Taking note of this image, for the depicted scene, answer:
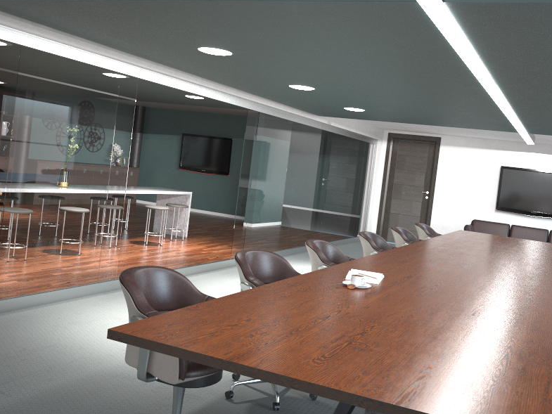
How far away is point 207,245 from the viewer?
8993mm

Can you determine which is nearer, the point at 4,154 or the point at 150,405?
the point at 150,405

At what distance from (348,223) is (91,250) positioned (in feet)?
21.4

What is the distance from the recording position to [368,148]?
38.2ft

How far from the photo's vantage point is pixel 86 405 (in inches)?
122

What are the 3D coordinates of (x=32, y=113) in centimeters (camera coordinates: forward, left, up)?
(453, 173, 67)

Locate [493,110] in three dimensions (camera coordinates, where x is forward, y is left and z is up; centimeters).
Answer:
(589, -210, 93)

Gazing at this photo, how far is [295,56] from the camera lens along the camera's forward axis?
4.31 meters

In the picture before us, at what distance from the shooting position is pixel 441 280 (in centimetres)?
366

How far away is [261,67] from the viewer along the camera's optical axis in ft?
16.5

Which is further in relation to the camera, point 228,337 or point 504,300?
point 504,300

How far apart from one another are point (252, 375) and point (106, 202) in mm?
3899

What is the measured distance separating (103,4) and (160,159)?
1107cm

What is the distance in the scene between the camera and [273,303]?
8.41 feet

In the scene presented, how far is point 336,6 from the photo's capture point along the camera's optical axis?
2859 mm

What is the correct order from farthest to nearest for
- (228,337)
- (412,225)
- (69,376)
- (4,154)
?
(412,225) → (4,154) → (69,376) → (228,337)

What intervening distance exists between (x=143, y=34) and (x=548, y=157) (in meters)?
8.74

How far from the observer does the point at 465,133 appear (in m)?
10.6

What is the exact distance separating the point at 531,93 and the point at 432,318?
2.74 meters

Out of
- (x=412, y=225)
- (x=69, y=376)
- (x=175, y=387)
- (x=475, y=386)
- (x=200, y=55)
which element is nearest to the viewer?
(x=475, y=386)

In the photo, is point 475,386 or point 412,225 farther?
point 412,225

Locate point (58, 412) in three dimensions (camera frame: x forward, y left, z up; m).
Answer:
(3.00, 1.01, -0.96)

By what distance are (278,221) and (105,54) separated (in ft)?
13.2
